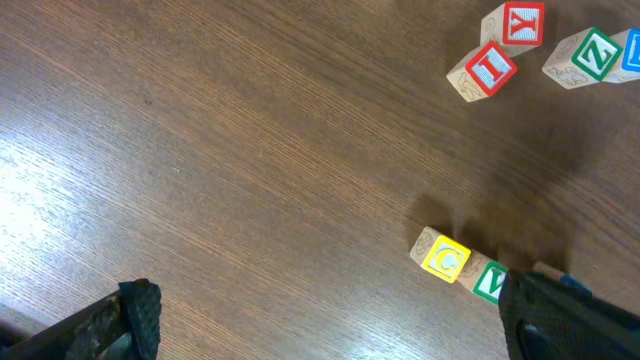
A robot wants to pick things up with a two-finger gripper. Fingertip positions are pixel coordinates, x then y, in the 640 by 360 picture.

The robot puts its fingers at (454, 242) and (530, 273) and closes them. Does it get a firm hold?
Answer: No

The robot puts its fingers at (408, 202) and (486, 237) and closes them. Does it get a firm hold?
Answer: No

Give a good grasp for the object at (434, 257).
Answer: [[422, 282], [452, 218]]

